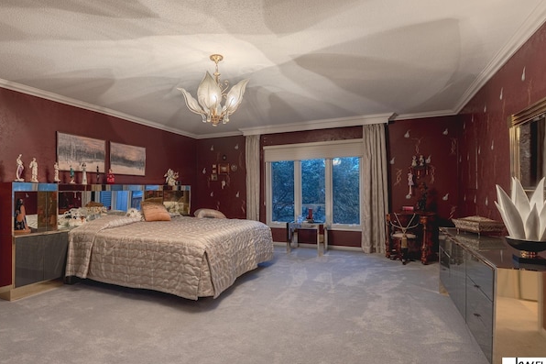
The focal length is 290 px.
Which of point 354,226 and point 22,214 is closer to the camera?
point 22,214

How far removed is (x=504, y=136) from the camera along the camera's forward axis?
2.83 meters

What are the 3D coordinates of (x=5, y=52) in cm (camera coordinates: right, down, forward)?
(-252, -122, 280)

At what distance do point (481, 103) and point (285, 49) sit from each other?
260cm

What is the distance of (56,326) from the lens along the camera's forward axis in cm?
270

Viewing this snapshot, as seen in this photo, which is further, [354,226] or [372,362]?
[354,226]

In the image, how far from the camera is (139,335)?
2536 mm

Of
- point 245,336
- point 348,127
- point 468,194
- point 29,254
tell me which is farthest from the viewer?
point 348,127

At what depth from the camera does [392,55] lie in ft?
9.36

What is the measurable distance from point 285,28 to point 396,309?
2845 millimetres

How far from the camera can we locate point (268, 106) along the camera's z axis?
4655 millimetres

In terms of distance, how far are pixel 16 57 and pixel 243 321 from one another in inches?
133

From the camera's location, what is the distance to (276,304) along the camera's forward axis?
3108mm

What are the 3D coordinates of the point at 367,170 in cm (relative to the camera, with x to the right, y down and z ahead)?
(178, -22, 539)

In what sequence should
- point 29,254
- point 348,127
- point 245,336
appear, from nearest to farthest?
1. point 245,336
2. point 29,254
3. point 348,127

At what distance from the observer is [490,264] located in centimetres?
180

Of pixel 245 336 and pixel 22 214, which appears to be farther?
pixel 22 214

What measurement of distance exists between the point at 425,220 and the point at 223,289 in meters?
3.26

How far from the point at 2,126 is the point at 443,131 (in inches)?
254

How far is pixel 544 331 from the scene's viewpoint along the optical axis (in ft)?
5.21

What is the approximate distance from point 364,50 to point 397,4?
2.37 ft

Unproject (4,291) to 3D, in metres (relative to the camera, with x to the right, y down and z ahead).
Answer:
(-3.04, 1.23, 3.37)

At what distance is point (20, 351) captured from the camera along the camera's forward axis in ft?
7.56
